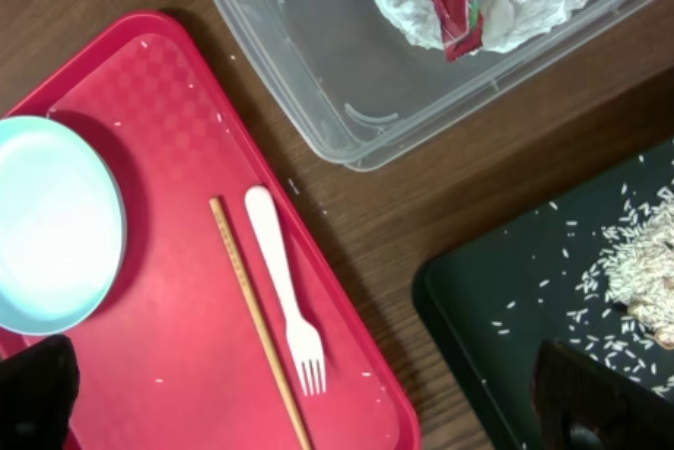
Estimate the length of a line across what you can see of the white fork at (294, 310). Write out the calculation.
Actual span ≈ 16.4 cm
Opposite edges: (256, 186), (320, 392)
Apparent span = √((320 - 256)² + (392 - 186)²) = 216 px
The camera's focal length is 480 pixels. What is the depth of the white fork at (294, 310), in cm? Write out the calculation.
Distance from the camera = focal length · actual span / apparent span = 480 · 16.4 / 216 = 36.4 cm
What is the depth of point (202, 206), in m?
0.379
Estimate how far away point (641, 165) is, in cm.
30.7
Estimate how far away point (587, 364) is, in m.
0.079
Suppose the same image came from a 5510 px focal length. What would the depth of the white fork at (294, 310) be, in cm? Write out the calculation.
Distance from the camera = focal length · actual span / apparent span = 5510 · 16.4 / 216 = 418.4 cm
